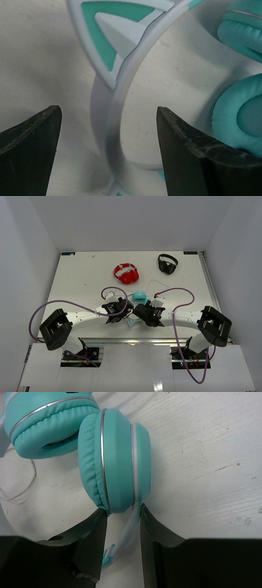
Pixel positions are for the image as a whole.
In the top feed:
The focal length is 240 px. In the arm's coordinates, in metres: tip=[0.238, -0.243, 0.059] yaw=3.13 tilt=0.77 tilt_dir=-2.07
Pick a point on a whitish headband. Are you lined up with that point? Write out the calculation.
Whitish headband: pixel (111, 119)
Where the gripper would land, going straight down: (86, 95)
Offset right in the picture ≈ -0.007 m (measured parallel to the ground, though from here the point appears right of the landing spot)
Offset up in the picture ≈ 0.005 m (measured parallel to the ground, though from here the point appears below the landing spot)
Picture right, in the arm's axes = (cos(yaw), sin(yaw)) = (cos(3.13), sin(3.13)) = (-1.000, 0.012)
Picture up, in the arm's axes = (-sin(yaw), cos(yaw)) = (-0.012, -1.000)
Move = offset right × picture right + offset up × picture up = -0.007 × (-1.000, 0.012) + 0.005 × (-0.012, -1.000) = (0.007, -0.005) m
Goal = tip + move = (0.238, -0.243) + (0.007, -0.005) = (0.245, -0.248) m
Distance to move = √(0.007² + (-0.005)²) = 0.009 m
Lined up (within 0.02 m)? 0.009 < 0.02, so yes
